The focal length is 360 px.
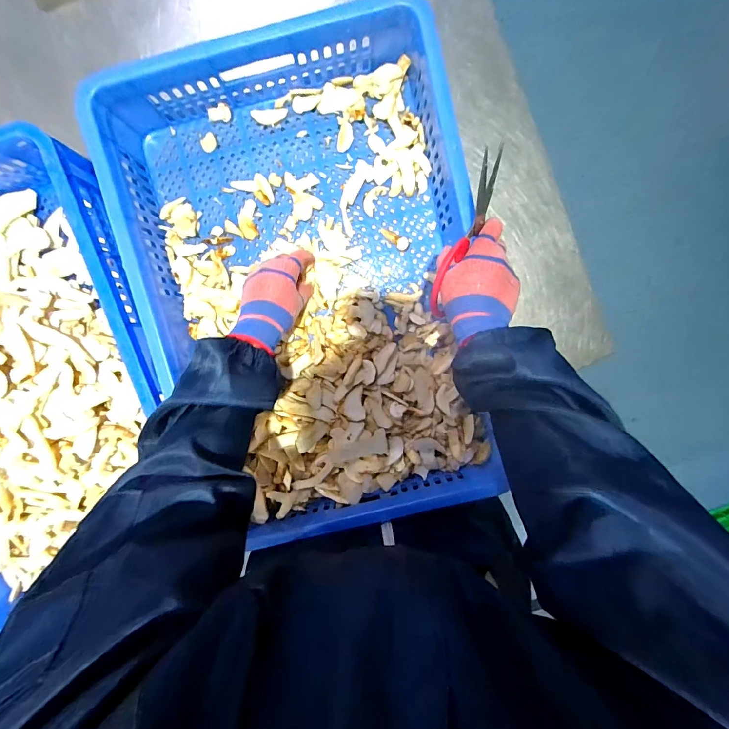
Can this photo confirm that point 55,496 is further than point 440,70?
Yes

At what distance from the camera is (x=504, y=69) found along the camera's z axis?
0.508 metres

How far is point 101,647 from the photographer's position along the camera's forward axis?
176mm

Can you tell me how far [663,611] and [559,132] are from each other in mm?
2205

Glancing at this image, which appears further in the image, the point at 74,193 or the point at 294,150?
the point at 294,150

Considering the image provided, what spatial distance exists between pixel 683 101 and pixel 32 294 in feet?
7.456

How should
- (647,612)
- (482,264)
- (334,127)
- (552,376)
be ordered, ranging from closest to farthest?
(647,612)
(552,376)
(482,264)
(334,127)

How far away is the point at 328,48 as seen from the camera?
16.90 inches

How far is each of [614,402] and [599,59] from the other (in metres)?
1.551

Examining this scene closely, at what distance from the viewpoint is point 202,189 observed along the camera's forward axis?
1.653 ft

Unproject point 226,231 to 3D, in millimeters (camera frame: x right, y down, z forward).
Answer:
(-194, -187, 504)

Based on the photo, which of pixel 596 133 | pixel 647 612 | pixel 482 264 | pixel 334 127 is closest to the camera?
pixel 647 612

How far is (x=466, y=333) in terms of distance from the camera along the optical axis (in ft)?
1.277

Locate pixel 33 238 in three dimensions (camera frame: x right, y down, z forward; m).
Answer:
(-0.463, -0.175, 0.497)

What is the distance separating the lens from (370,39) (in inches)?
16.96

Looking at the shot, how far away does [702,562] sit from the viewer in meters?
0.196

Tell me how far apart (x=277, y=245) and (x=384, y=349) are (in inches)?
8.38

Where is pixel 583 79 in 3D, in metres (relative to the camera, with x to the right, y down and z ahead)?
(0.985, -1.279, 1.628)

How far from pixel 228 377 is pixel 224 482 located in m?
0.098

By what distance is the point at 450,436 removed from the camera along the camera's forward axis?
0.507 meters

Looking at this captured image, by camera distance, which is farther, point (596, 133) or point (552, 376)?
point (596, 133)

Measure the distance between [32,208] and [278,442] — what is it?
473mm

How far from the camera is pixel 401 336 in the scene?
52.7 centimetres
